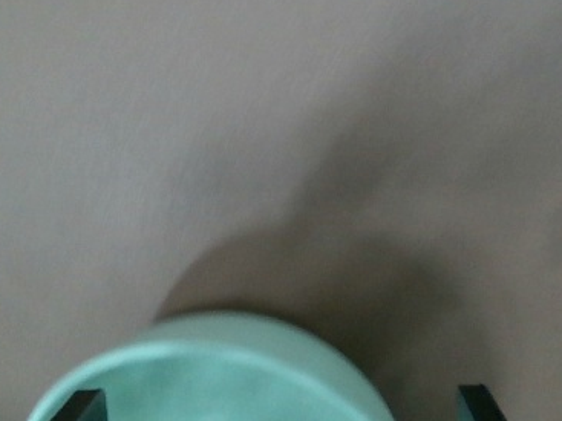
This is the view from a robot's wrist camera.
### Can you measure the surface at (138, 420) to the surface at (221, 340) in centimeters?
Just about 6 cm.

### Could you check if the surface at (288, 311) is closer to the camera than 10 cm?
no

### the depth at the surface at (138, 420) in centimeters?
Around 22 cm.

